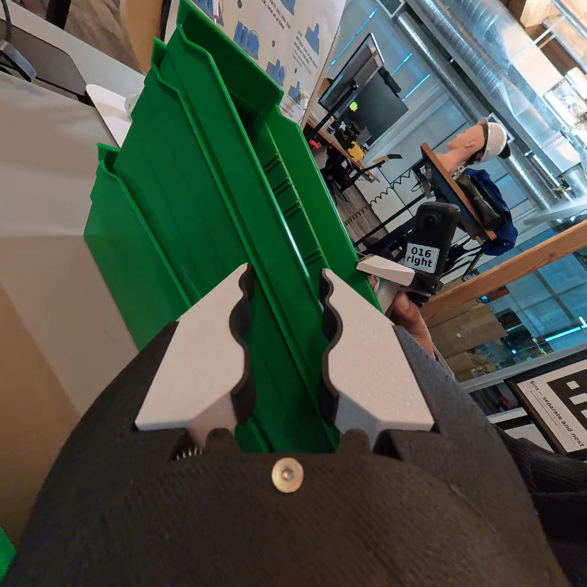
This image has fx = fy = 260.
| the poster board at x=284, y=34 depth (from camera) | 0.4 metres. |
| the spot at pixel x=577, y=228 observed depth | 2.3 metres. |
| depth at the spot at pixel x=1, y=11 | 0.3 metres. |
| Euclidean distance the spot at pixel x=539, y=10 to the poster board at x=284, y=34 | 5.4 metres. |
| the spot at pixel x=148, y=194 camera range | 0.2 metres. |
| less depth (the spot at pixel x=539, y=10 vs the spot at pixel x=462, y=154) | The spot at pixel x=462, y=154. |
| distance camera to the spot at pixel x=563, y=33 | 3.3 metres. |
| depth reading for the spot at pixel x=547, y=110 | 3.6 metres. |
